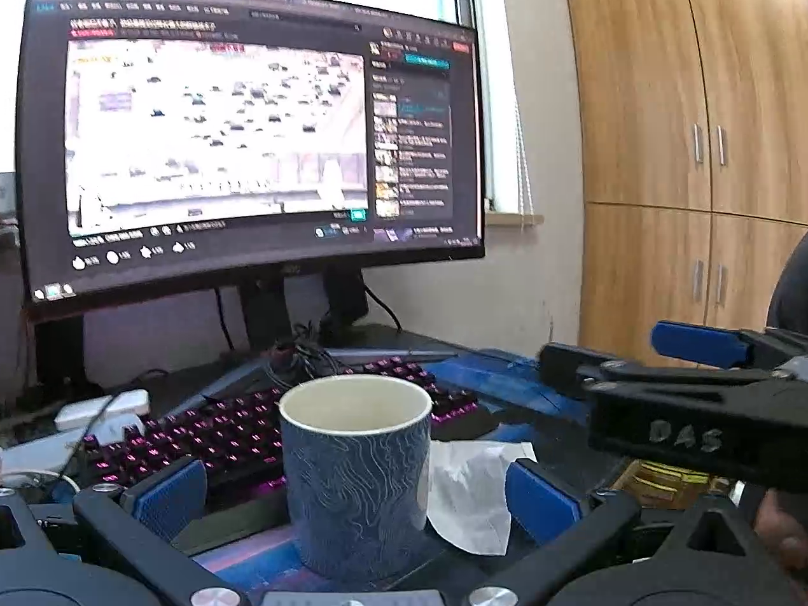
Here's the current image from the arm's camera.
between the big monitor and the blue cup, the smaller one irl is the blue cup.
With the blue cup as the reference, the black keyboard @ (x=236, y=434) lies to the left in the picture.
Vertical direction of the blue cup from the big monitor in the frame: down
